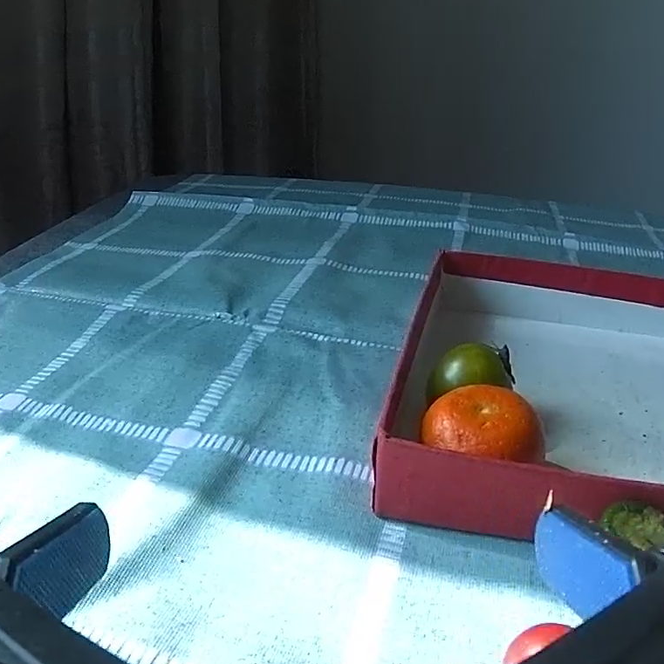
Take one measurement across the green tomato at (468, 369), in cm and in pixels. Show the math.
Physical span ≈ 3.1 cm
Opposite edges: (428, 378), (503, 362)
Apparent span = √((503 − 428)² + (378 − 362)²) = 77 px
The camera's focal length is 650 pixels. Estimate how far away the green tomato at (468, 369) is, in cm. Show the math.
Distance from the camera = focal length × physical span / apparent span = 650 × 3.1 / 77 = 26.2 cm
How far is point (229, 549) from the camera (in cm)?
20.3
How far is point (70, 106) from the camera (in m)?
0.785
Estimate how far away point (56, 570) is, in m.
0.108
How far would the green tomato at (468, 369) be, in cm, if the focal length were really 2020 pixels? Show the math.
Distance from the camera = focal length × physical span / apparent span = 2020 × 3.1 / 77 = 81.3 cm
